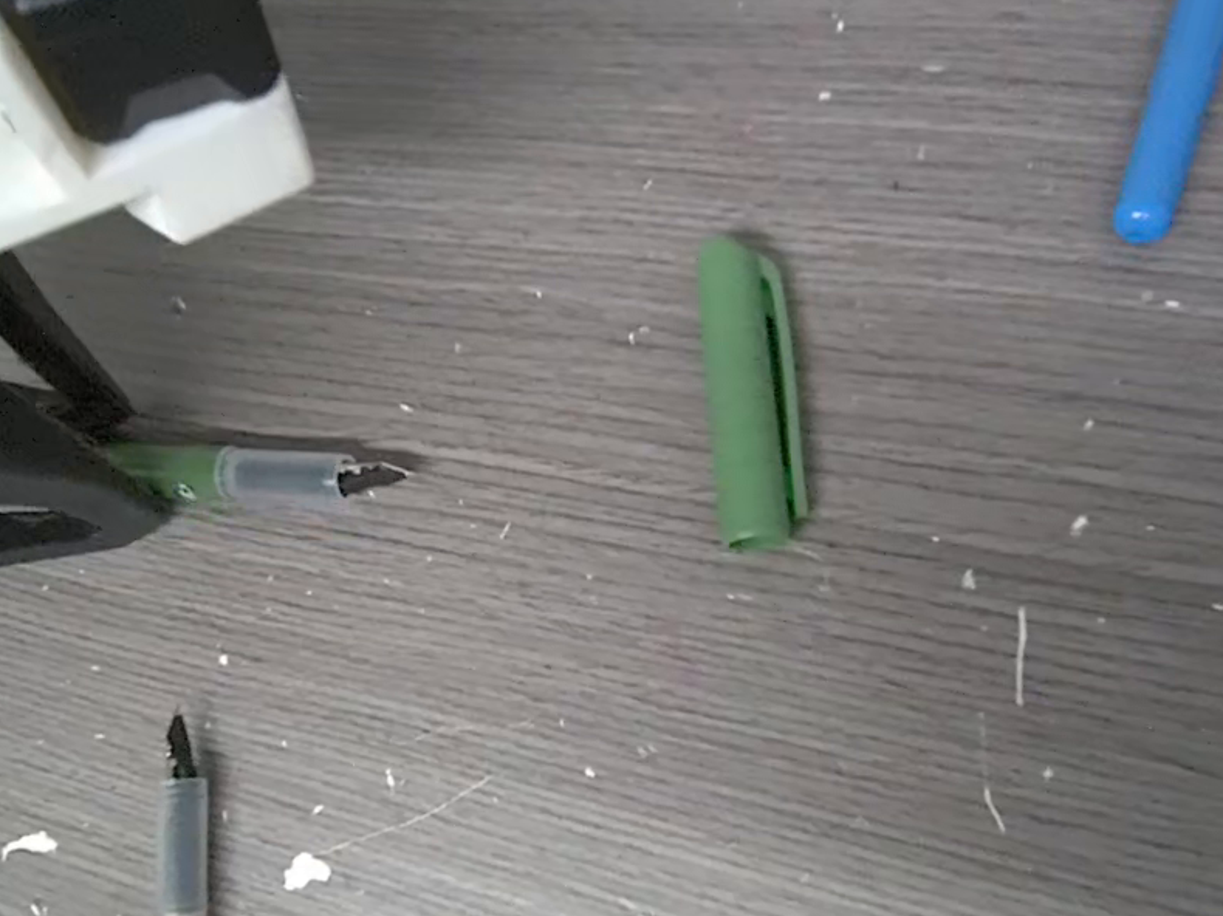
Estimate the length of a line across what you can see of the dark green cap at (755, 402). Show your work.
Real span ≈ 6.0 cm
Edges: (740, 232), (768, 548)
Span in pixels = √((768 - 740)² + (548 - 232)²) = 317 px
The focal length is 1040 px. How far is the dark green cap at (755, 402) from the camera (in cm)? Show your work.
Distance from the camera = focal length × real span / span in pixels = 1040 × 6.0 / 317 = 19.7 cm
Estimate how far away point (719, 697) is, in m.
0.207
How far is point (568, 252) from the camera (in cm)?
22.7
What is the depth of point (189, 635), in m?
0.243
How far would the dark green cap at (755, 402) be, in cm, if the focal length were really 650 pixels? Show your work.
Distance from the camera = focal length × real span / span in pixels = 650 × 6.0 / 317 = 12.3 cm
